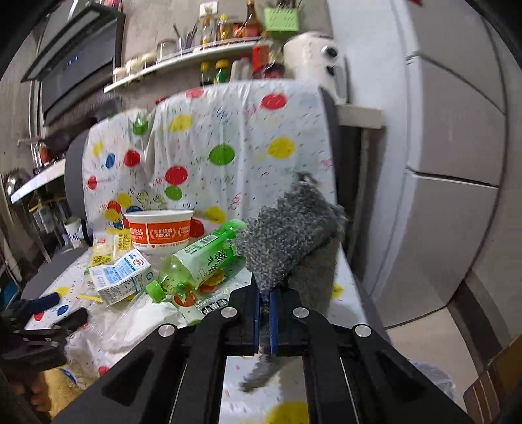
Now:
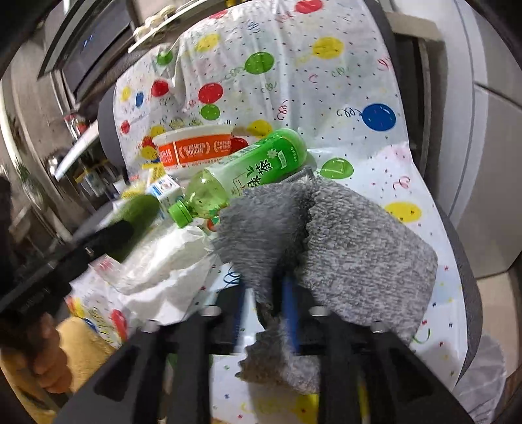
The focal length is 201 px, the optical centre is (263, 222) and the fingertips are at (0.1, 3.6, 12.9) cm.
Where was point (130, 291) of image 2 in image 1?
[116, 351]
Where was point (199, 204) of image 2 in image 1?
[170, 284]
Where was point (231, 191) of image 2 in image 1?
[197, 277]
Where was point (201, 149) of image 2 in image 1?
[169, 233]
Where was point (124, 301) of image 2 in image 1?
[111, 358]
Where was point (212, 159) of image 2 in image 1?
[176, 242]
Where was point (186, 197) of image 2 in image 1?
[159, 277]
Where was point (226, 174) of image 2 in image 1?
[192, 263]
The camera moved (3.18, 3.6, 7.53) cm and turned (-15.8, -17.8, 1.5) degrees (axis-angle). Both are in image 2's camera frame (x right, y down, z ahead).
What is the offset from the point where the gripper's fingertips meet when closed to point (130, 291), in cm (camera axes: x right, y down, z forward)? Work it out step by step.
Same point in image 1: (116, 351)
Lens distortion: too large to triangulate
Depth by eye ≈ 19.2 cm
Right of the camera ≈ -15.9 cm
Down from the camera ≈ 8.2 cm
From the fingertips = (right, down, depth) - fingertips = (-15.9, 8.2, 19.2) - (0.1, 3.6, 12.9) = (-16.0, 4.6, 6.3) cm
Between the fingers? no
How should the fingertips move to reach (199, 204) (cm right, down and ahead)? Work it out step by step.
Same point in image 1: (170, 284)
Lens distortion: too large to triangulate
Depth by eye ≈ 23.1 cm
Right of the camera ≈ -7.6 cm
Down from the camera ≈ -2.1 cm
From the fingertips = (right, down, depth) - fingertips = (-7.6, -2.1, 23.1) - (0.1, 3.6, 12.9) = (-7.7, -5.7, 10.2) cm
Between the fingers? no
